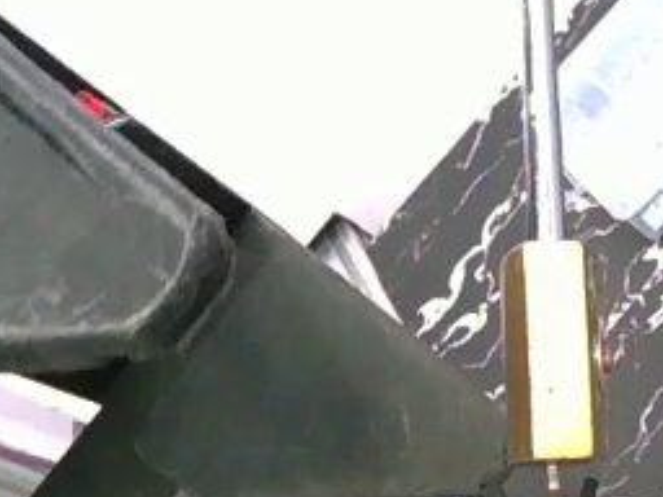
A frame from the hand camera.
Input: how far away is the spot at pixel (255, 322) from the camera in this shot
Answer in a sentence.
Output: The photo places the spot at pixel (255, 322) at a depth of 215mm.
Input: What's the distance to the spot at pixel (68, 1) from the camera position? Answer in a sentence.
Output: In camera coordinates, the spot at pixel (68, 1) has a depth of 778mm.
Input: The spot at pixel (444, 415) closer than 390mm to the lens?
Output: Yes
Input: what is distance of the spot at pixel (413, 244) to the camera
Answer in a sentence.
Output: The camera sees the spot at pixel (413, 244) at a depth of 811mm.
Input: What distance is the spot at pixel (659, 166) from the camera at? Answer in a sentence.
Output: Looking through the camera, the spot at pixel (659, 166) is about 610mm away.
